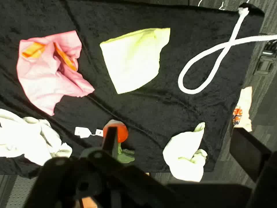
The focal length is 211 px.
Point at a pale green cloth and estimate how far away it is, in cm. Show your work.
Position in the image: (186, 153)
Edges: (163, 154), (205, 151)
Span in pixels = √((205 - 163)² + (154 - 151)²) = 42 px
True span ≈ 16.2 cm
Depth = focal length × true span / span in pixels = 211 × 16.2 / 42 = 81.4 cm
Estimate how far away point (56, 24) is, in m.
0.560
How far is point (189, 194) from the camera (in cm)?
8.8
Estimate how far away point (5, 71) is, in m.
0.603
